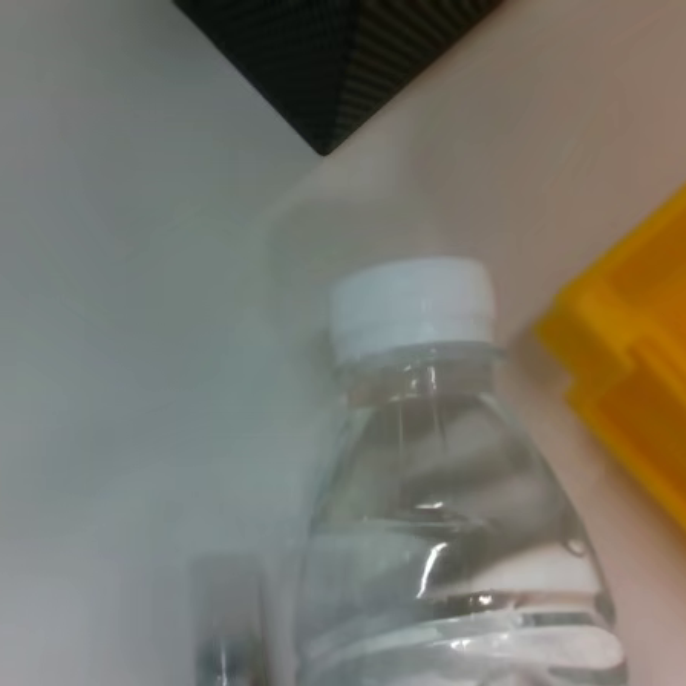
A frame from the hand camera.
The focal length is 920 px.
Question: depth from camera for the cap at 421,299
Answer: 18.5 centimetres

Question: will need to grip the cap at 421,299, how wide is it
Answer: 1.7 centimetres

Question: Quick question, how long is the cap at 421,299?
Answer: 3.3 centimetres

